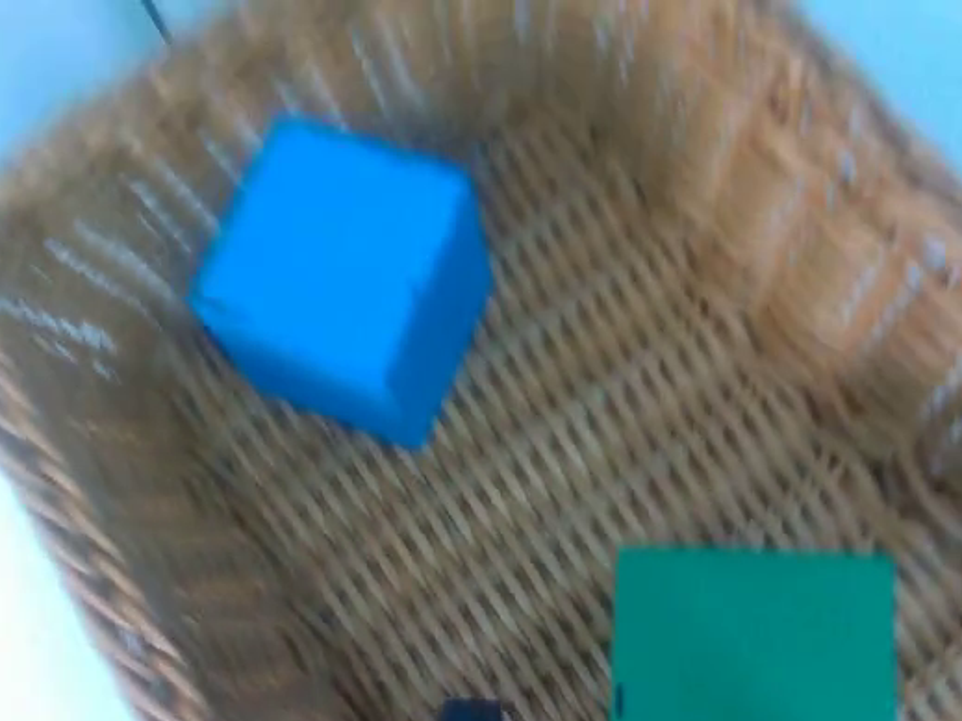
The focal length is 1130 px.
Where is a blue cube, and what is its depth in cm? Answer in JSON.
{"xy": [341, 278], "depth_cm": 25.0}
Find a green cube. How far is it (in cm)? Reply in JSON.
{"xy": [753, 684], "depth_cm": 21.0}
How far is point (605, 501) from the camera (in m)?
0.278
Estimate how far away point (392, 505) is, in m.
0.288
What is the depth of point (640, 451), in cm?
27.9
